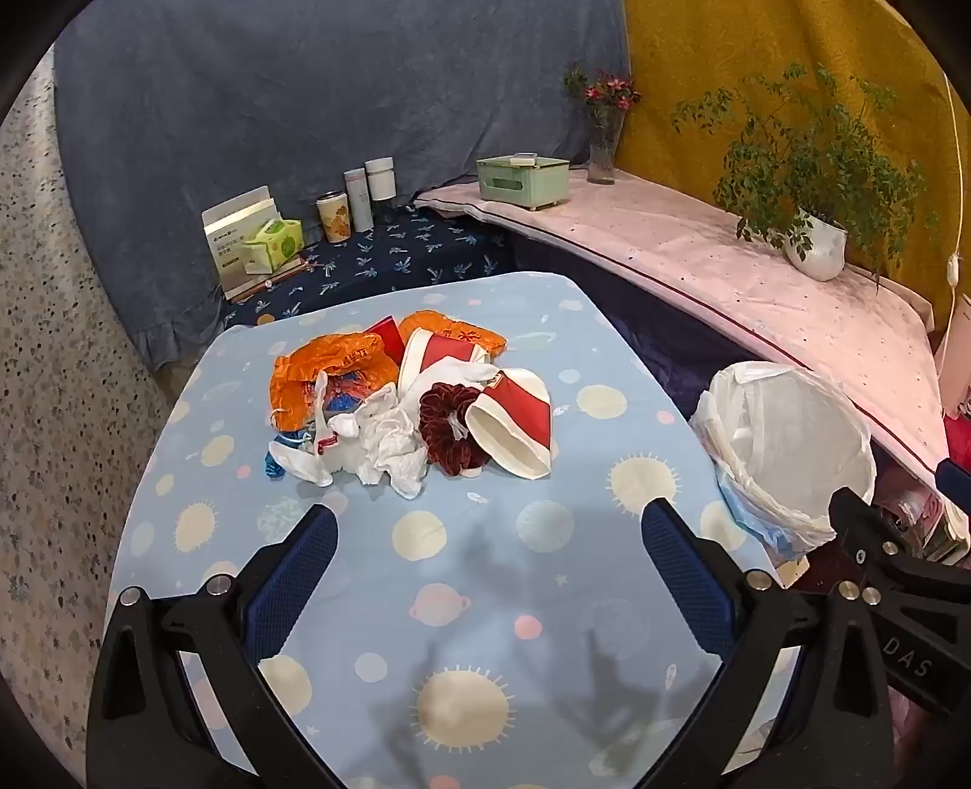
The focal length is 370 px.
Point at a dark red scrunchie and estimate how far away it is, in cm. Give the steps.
Position in the image: (449, 431)
Edge pixels: (445, 383), (459, 475)
Span in the image = sqrt((459 - 445)^2 + (475 - 383)^2) = 93 px
Physical span: about 8.6 cm
Distance = focal length * physical span / span in the image = 370 * 8.6 / 93 = 34.2 cm
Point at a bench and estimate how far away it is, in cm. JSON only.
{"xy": [547, 607], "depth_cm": 23.5}
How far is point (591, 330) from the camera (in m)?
0.481
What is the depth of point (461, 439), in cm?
31.8
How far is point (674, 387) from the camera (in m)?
0.782
